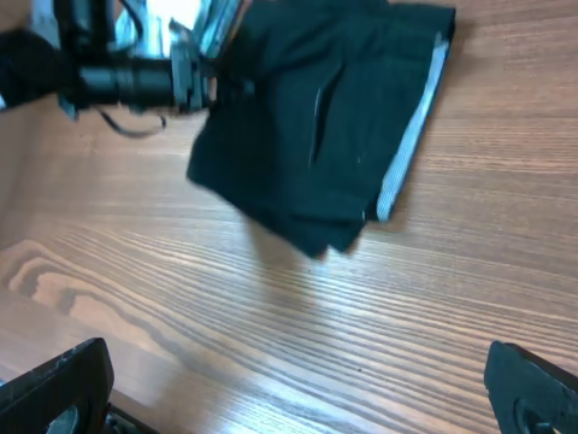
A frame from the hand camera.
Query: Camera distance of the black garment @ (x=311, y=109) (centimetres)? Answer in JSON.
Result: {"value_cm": 44.9}
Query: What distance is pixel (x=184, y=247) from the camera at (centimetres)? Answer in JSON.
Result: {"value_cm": 53.2}
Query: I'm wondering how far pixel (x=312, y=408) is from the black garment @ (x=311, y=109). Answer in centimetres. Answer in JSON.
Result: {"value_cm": 32.0}
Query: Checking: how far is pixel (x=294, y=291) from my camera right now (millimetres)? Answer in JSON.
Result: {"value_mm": 427}
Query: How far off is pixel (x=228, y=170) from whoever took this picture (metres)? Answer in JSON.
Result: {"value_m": 0.500}
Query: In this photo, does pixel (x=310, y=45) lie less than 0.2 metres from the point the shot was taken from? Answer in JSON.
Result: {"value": false}
